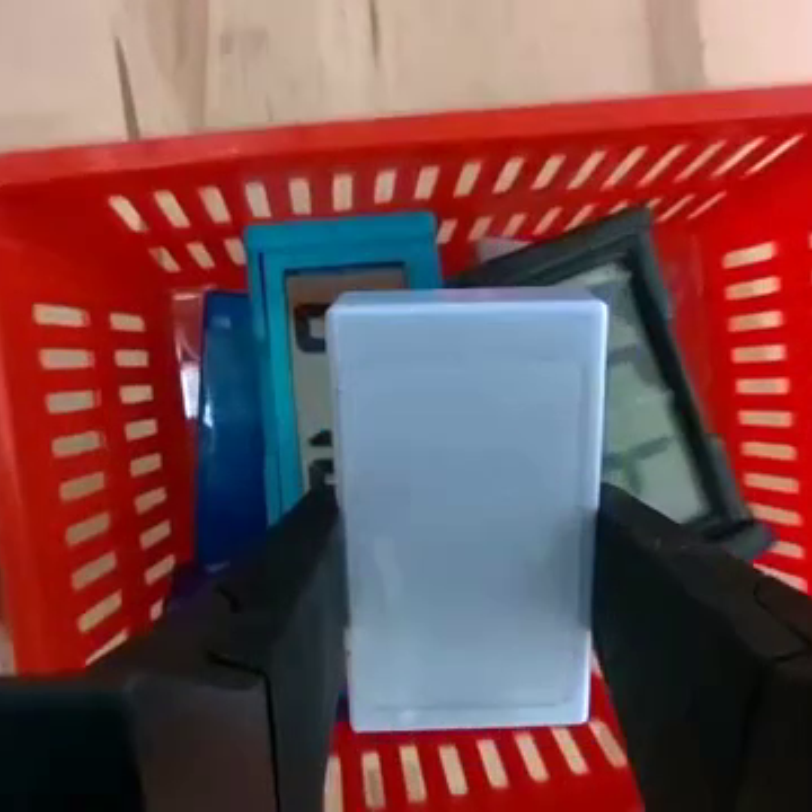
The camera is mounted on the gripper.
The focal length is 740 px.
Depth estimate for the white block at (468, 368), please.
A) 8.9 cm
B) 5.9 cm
A)
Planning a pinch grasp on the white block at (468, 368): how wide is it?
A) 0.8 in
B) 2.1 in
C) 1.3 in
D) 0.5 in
C)
